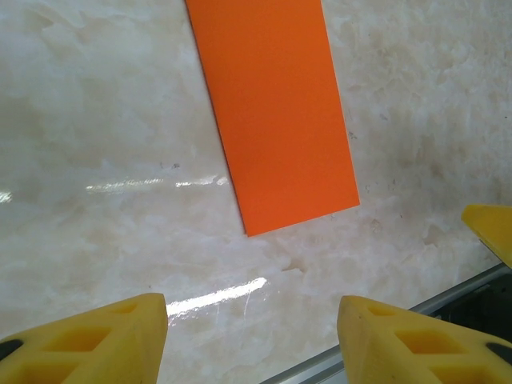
Advance the TCP 10 centimetres along its approach direction: would it remain short of the orange sheet @ [266, 54]? (Y/N) Y
How much do I need to move up or down, in my own frame, to center the gripper on the orange sheet @ [266, 54]? No need to be exact. Say it as you would aloud. Six centimetres up
How far to the side of the end effector does the orange sheet @ [266, 54] lie? No need to be exact. Say it as you would aloud. One centimetre right
